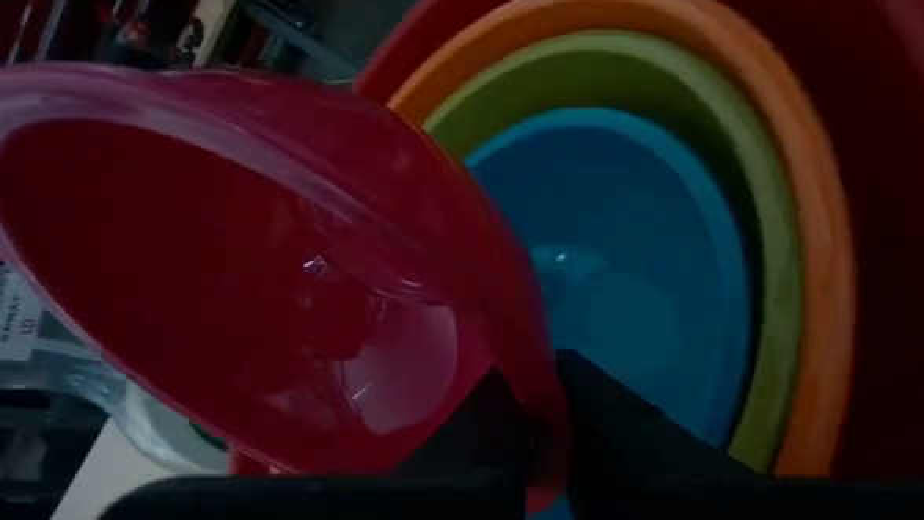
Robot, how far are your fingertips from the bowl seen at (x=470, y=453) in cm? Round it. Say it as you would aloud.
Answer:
five centimetres
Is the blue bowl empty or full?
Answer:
The blue bowl looks empty.
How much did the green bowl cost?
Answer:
Can't tell from the photo.
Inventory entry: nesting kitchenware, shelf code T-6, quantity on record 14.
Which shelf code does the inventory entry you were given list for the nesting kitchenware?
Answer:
The entry lists shelf code T-6.
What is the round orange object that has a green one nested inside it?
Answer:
It is an orange bowl.
